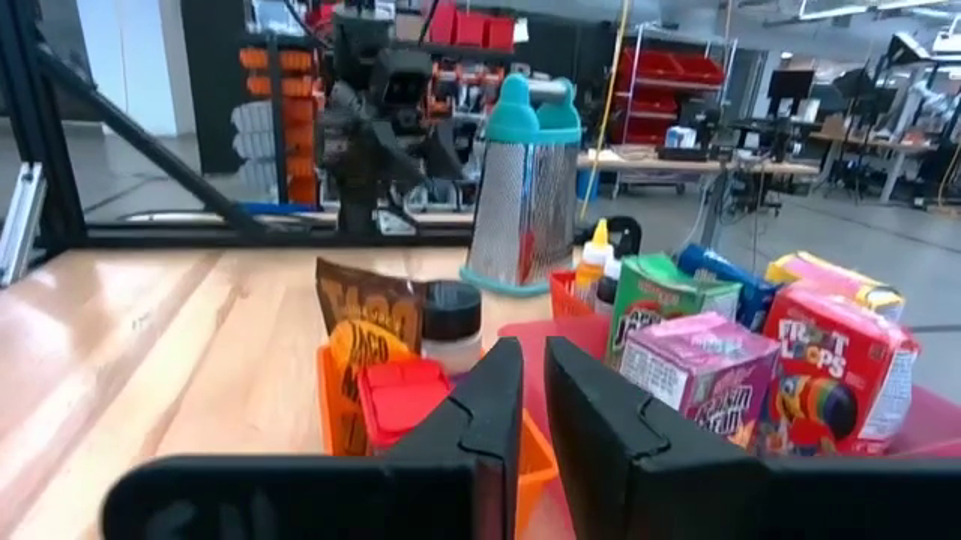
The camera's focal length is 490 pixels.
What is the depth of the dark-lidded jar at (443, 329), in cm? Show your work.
Real size ≈ 3.4 cm
Edge pixels: (422, 329), (479, 329)
Size in the image = 479 - 422 = 57 px
Distance from the camera = focal length * real size / size in the image = 490 * 3.4 / 57 = 29.2 cm
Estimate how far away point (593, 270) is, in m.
0.453
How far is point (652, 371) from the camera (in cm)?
23.1
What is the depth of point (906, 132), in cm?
490.3
